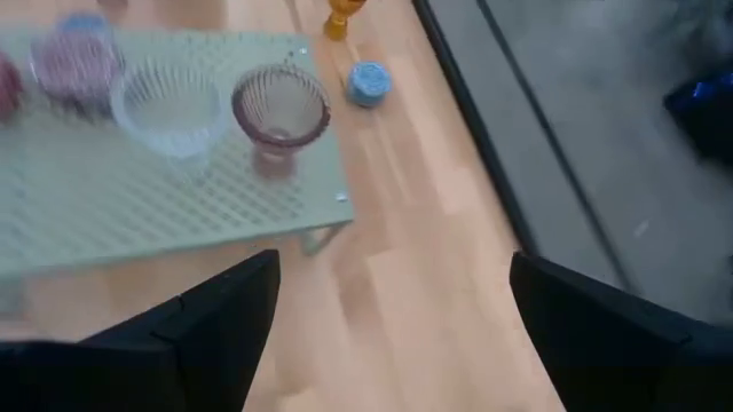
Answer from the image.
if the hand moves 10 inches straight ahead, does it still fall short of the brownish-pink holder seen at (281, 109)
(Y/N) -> N.
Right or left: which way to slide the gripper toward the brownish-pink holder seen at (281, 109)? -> Left.
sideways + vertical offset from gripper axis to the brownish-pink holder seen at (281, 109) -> Left: 2.8 inches / up: 1.1 inches.
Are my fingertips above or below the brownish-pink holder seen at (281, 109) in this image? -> Below.
